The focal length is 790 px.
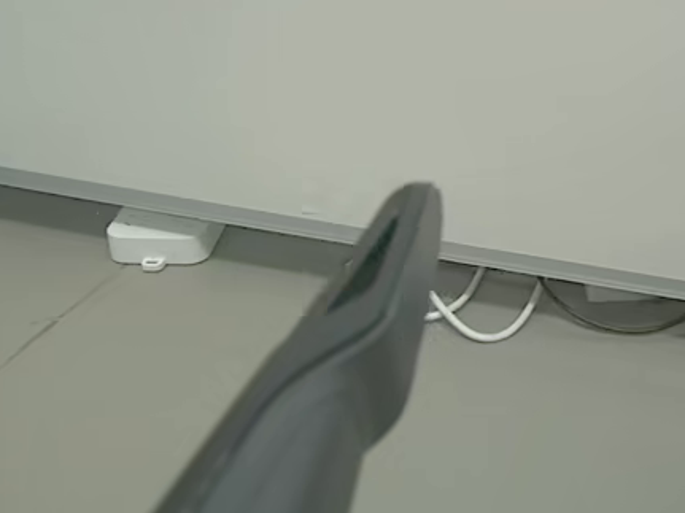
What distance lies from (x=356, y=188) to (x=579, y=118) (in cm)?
21.4

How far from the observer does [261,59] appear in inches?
26.46

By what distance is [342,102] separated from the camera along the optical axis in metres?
0.663

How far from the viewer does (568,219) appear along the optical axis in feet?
2.090

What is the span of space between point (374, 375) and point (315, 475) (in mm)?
14

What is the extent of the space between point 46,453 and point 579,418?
0.394 metres

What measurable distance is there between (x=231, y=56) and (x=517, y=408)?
0.371 meters

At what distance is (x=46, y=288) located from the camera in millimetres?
838

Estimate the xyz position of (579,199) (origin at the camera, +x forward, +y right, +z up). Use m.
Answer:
(0.622, 0.187, 0.044)

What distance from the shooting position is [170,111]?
29.29 inches

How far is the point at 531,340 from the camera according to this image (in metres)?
0.703

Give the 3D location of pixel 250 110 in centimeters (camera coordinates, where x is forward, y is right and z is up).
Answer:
(70.8, -7.6, 12.4)

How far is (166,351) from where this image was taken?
749 millimetres

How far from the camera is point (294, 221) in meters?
0.759

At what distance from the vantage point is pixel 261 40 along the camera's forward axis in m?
0.662

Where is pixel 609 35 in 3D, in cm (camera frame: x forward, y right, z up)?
(53.0, 18.5, 15.9)

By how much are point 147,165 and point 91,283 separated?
0.417 ft
